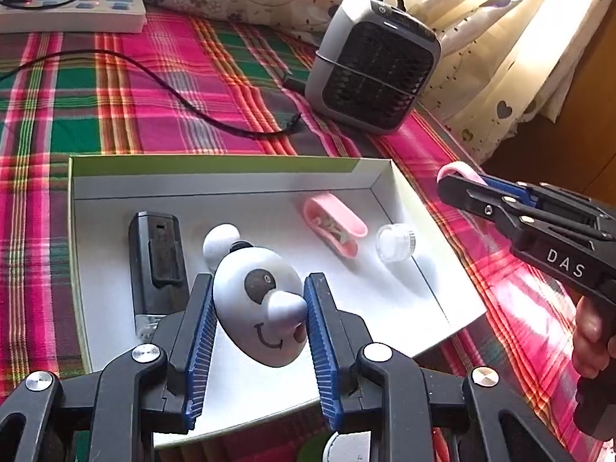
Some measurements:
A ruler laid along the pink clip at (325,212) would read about 44mm.
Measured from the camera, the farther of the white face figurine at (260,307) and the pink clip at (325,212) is the pink clip.
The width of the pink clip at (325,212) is 27mm.
